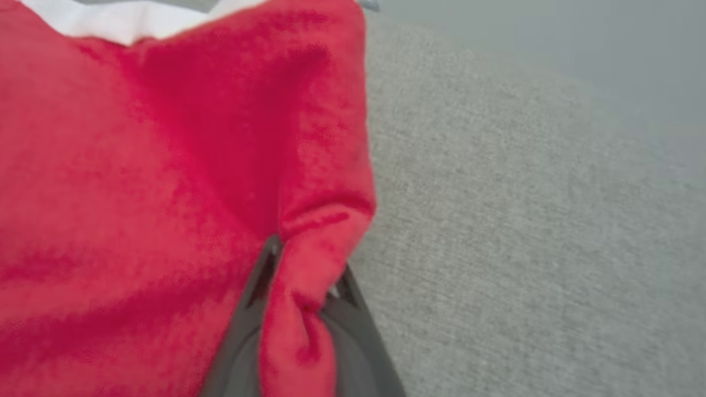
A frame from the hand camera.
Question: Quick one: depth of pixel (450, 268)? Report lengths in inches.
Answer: Around 6.1in

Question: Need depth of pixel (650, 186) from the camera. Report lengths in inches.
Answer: Around 8.6in

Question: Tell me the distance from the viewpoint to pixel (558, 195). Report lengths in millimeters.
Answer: Around 199mm

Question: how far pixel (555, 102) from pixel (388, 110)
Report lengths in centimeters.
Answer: Around 7.7cm

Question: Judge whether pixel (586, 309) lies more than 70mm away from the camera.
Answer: Yep

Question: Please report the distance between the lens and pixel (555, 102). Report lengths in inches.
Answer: Around 8.2in

